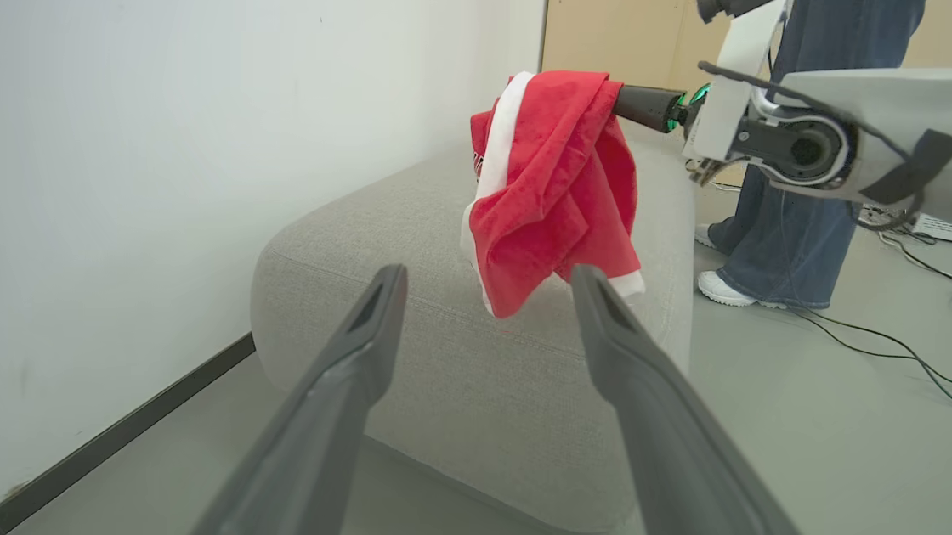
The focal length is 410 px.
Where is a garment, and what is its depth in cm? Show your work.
Location: (549, 215)
Edge pixels: (538, 74), (553, 272)
Span in the image = sqrt((553 - 538)**2 + (272 - 74)**2) = 199 px
Actual span ~ 14.8 cm
Depth = focal length * actual span / span in the image = 410 * 14.8 / 199 = 30.5 cm
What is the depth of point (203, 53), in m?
0.588
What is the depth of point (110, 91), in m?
0.497
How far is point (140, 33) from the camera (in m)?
0.510
